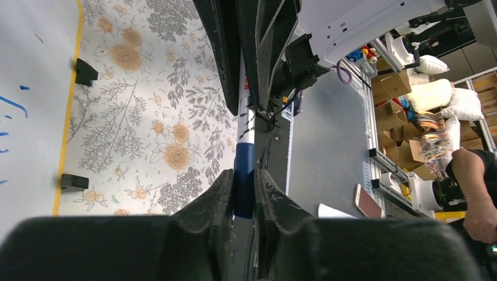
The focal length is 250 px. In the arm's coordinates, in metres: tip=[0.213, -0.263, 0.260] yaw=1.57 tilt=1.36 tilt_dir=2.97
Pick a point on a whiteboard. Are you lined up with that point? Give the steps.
Whiteboard: pixel (38, 23)
Going straight down, the gripper lands at: (127, 219)
Gap right in the image ≈ -0.143 m
Gap up in the image ≈ 0.179 m
Image right, in the arm's axes = (cos(yaw), sin(yaw)) = (cos(1.57), sin(1.57)) = (0.001, 1.000)
Image up, in the arm's axes = (-sin(yaw), cos(yaw)) = (-1.000, 0.001)
Move = gap right × image right + gap up × image up = -0.143 × (0.001, 1.000) + 0.179 × (-1.000, 0.001) = (-0.179, -0.143) m
Target = tip + move = (0.213, -0.263) + (-0.179, -0.143) = (0.034, -0.406) m
Distance to move = √((-0.179)² + (-0.143)²) = 0.229 m
Lined up (within 0.02 m)? 0.229 ≥ 0.02, so no
